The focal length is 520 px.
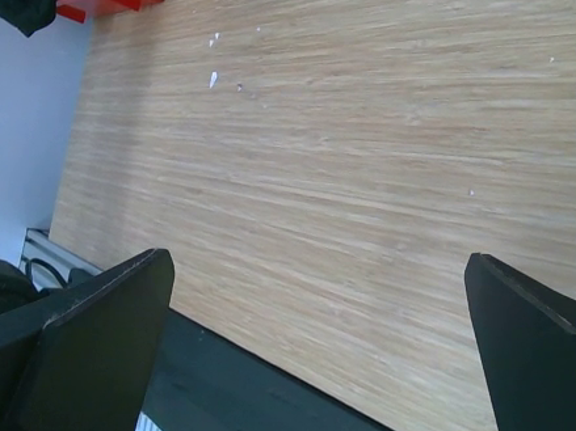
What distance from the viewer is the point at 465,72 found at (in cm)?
29.7

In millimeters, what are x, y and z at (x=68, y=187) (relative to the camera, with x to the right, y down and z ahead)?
(-301, -38, 729)

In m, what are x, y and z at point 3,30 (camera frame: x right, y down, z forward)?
(-0.404, -0.264, 0.748)

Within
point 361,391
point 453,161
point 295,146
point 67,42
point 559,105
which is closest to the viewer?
point 559,105

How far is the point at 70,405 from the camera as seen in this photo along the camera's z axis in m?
0.095

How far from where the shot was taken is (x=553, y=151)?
0.836 feet

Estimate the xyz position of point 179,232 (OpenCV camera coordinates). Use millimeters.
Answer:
(-105, 16, 507)

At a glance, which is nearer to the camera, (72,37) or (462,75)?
(462,75)

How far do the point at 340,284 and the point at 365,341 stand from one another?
0.042 meters

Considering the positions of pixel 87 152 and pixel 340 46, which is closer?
pixel 340 46

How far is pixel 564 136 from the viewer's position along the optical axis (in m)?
0.251

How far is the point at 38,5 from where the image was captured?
0.620 meters

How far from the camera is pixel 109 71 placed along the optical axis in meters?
0.681

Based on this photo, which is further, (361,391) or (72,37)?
(72,37)

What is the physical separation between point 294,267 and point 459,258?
0.135m

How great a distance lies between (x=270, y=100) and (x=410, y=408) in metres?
0.261

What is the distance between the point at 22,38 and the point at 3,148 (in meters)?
0.163

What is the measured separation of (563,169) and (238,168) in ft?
0.890

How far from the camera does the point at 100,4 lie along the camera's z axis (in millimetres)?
637

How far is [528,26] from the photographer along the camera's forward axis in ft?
0.890

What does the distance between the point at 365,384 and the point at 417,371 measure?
0.041 m

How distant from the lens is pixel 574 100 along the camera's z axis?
249 millimetres

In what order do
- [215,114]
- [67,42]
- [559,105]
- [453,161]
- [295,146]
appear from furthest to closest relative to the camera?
[67,42] → [215,114] → [295,146] → [453,161] → [559,105]
